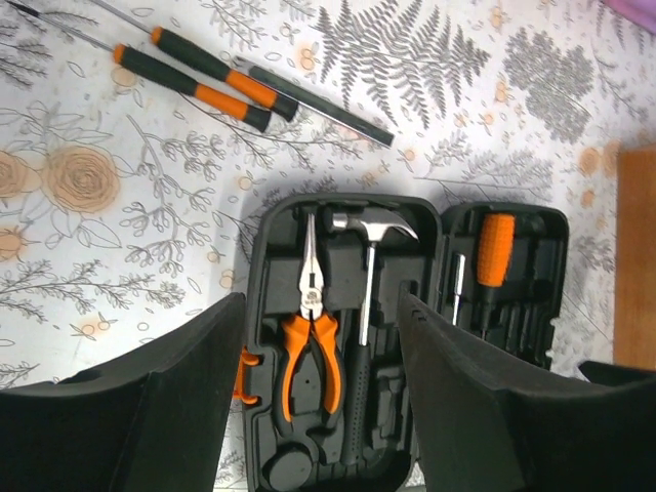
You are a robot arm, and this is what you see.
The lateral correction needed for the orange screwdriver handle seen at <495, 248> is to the right.
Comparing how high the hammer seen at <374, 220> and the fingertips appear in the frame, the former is higher.
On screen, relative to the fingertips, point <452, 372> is lower.
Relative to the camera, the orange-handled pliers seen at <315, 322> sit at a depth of 282 mm.
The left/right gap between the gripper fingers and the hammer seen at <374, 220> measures 36 mm to the right.
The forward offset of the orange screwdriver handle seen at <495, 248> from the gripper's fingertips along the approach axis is 136 mm.
